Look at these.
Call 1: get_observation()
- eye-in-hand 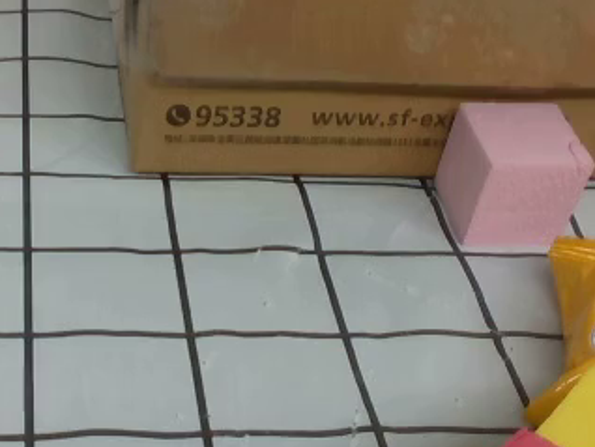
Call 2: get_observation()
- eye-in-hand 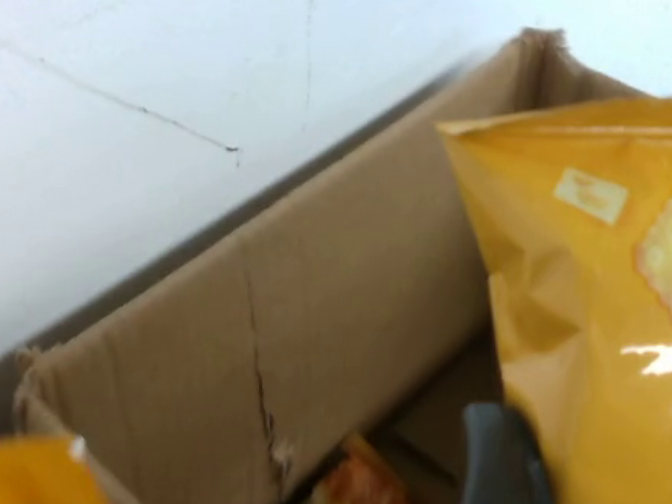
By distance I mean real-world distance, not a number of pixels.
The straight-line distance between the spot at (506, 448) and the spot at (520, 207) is 3 centimeters.
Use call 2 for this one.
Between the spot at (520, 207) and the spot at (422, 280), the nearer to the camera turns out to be the spot at (520, 207).
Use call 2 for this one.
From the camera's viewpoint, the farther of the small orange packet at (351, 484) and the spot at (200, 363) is the small orange packet at (351, 484).
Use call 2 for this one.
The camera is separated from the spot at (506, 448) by 10 centimeters.
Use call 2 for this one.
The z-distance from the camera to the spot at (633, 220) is 10 centimeters.
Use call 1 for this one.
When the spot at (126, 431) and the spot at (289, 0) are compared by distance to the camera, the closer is the spot at (126, 431).
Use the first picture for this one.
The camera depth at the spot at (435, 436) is 34 centimeters.
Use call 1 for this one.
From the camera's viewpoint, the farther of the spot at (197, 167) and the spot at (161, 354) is the spot at (197, 167).
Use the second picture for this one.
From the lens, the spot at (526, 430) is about 10 centimeters away.
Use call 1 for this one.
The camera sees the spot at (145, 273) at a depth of 37 centimeters.
